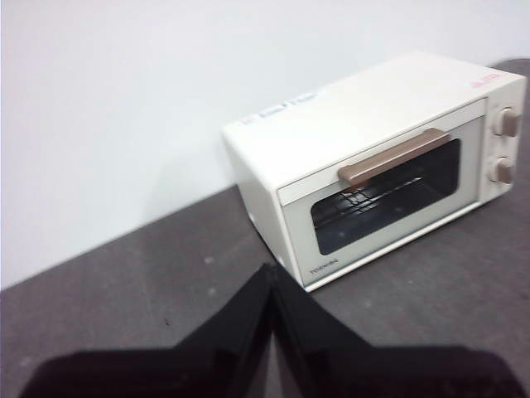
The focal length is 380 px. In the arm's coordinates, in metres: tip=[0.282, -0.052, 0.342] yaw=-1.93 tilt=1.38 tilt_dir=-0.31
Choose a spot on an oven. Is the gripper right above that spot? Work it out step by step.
Oven: at (377, 162)
Going straight down, the gripper lands: below the image
Gap right in the image ~ 0.090 m
Gap up in the image ~ 0.284 m
Image right, in the arm's axes = (cos(yaw), sin(yaw)) = (cos(-1.93), sin(-1.93)) = (-0.352, -0.936)
Image up, in the arm's axes = (-sin(yaw), cos(yaw)) = (0.936, -0.352)
Move = gap right * image right + gap up * image up = 0.090 * (-0.352, -0.936) + 0.284 * (0.936, -0.352) = (0.234, -0.184) m
Target = tip + move = (0.282, -0.052) + (0.234, -0.184) = (0.516, -0.236) m
Length of the move = sqrt(0.234**2 + (-0.184)**2) = 0.298 m
Lined up (within 0.02 m)? 0.298 >= 0.02, so no
